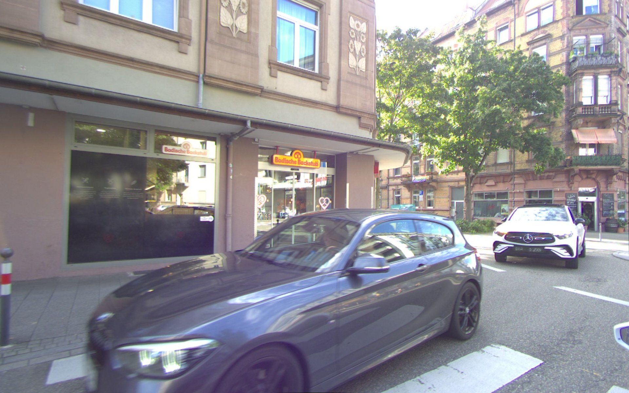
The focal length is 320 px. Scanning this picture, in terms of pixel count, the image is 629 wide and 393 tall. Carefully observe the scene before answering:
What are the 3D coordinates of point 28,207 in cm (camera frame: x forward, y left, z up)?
(573, 512, -15)

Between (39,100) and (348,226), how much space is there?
575 cm

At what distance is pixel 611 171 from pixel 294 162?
2557 cm

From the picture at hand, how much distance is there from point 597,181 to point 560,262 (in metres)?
21.1

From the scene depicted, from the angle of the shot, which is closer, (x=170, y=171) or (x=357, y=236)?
(x=357, y=236)

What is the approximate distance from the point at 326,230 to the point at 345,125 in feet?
22.7

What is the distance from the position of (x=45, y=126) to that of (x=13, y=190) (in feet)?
3.93

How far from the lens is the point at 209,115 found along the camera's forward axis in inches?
256

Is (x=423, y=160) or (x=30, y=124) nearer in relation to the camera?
(x=30, y=124)

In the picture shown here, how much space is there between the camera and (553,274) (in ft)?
23.5

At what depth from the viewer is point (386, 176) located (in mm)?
39391

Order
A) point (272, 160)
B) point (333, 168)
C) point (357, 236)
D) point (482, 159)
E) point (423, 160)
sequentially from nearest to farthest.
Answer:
1. point (357, 236)
2. point (272, 160)
3. point (333, 168)
4. point (482, 159)
5. point (423, 160)

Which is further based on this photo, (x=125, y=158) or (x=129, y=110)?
(x=125, y=158)

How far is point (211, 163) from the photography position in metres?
7.66

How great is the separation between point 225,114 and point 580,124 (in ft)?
91.8

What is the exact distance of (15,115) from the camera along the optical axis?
18.6 feet

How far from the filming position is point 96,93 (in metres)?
5.44

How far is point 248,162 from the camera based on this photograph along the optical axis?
317 inches

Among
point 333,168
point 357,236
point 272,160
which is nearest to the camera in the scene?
point 357,236

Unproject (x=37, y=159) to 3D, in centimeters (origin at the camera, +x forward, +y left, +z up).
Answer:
(581, 504, 69)

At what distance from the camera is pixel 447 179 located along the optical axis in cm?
3248

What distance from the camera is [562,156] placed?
77.9 ft

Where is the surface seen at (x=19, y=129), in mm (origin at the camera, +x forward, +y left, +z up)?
(5680, 5238, 1179)
